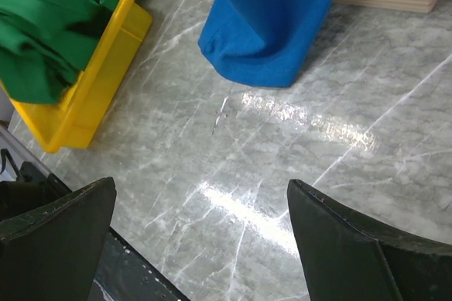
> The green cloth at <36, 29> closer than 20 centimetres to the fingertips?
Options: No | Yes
No
